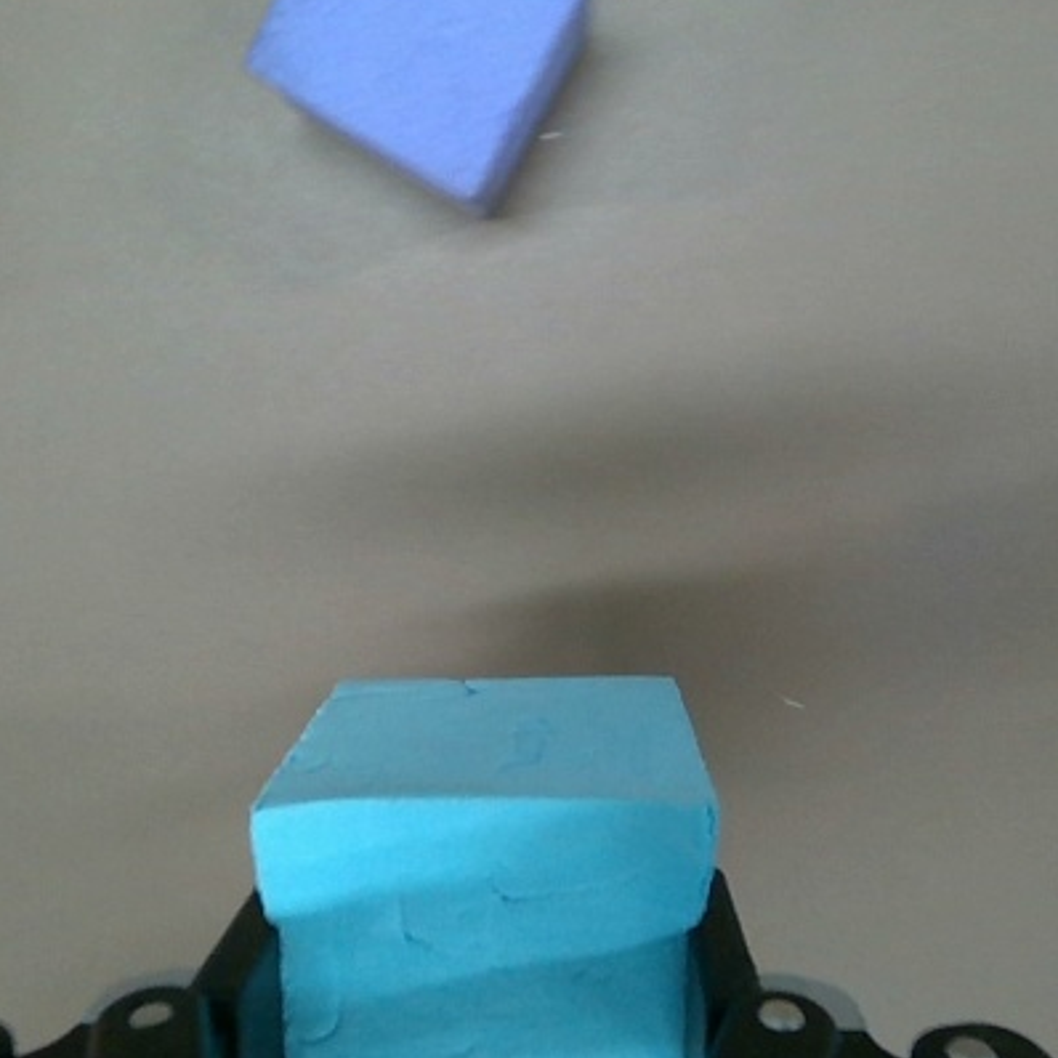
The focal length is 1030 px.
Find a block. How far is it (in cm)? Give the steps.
Location: (487, 851)
Endpoints: (269, 917), (700, 917)
Apparent size = 700 - 269 = 431 px
Real size ~ 5.7 cm
Depth = focal length * real size / apparent size = 1030 * 5.7 / 431 = 13.6 cm
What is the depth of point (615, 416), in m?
0.306
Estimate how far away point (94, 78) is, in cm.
28.2
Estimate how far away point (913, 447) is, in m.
0.310
